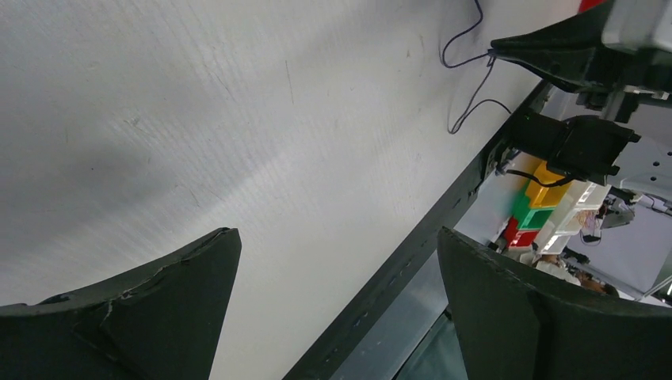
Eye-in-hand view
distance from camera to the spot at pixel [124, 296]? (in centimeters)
7.2 centimeters or so.
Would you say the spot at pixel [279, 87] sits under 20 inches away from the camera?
Yes
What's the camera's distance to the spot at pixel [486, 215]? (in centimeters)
71.5 centimeters, roughly.
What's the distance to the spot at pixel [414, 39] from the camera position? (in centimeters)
Depth: 24.4 centimeters.
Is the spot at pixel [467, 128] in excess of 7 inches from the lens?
Yes
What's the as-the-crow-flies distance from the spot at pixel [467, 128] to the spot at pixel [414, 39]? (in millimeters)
Approximately 187 millimeters.
